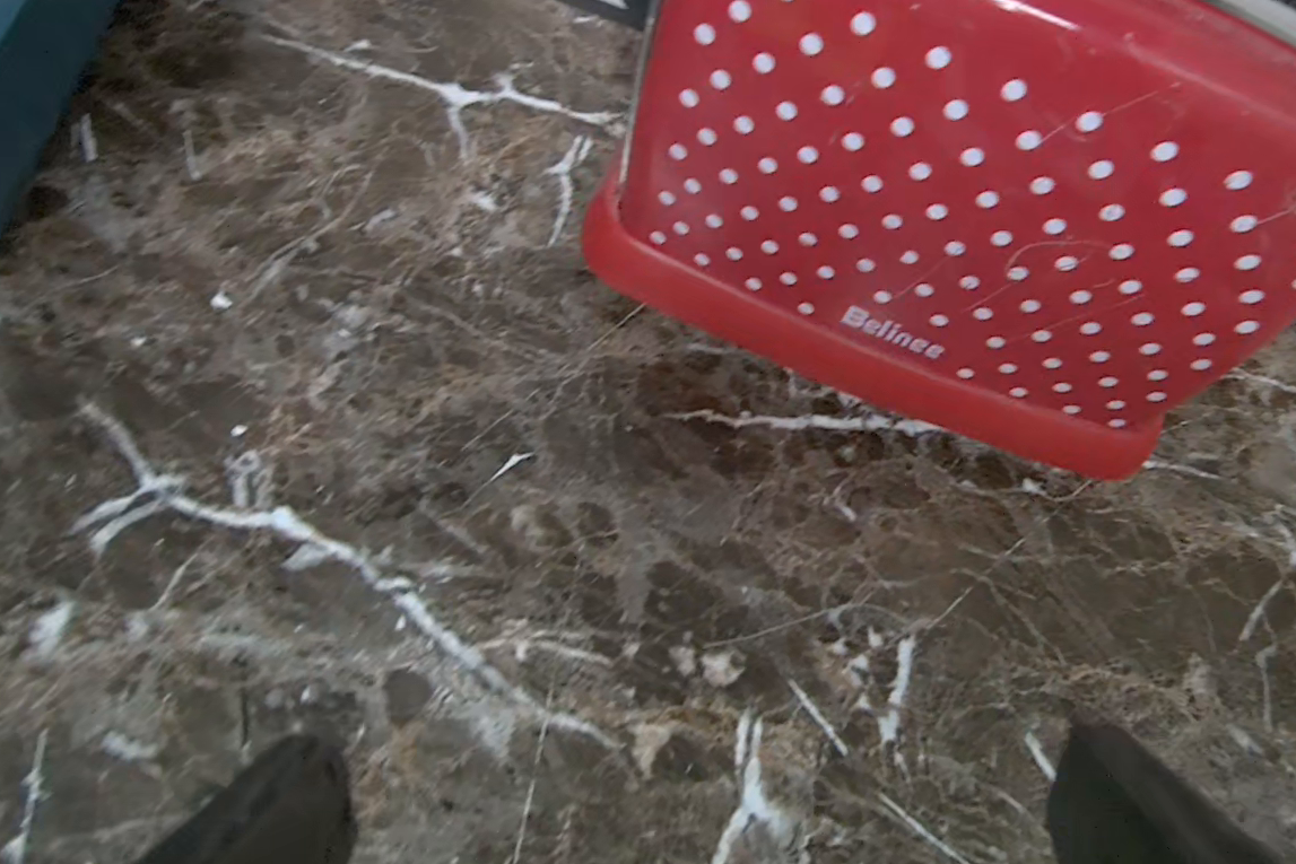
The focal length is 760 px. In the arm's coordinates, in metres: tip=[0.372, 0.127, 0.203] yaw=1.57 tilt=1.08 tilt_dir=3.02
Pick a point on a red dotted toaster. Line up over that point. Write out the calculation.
Red dotted toaster: at (1005, 179)
Where the gripper would land: (577, 843)
Offset right in the image ≈ 0.109 m
Offset up in the image ≈ 0.167 m
Image right, in the arm's axes = (cos(yaw), sin(yaw)) = (cos(1.57), sin(1.57)) = (0.001, 1.000)
Image up, in the arm's axes = (-sin(yaw), cos(yaw)) = (-1.000, 0.001)
Move = offset right · image right + offset up · image up = 0.109 · (0.001, 1.000) + 0.167 · (-1.000, 0.001) = (-0.167, 0.109) m
Goal = tip + move = (0.372, 0.127) + (-0.167, 0.109) = (0.205, 0.236) m
Distance to move = √((-0.167)² + 0.109²) = 0.199 m
Lined up before moving (within 0.02 m)? 0.199 ≥ 0.02, so no
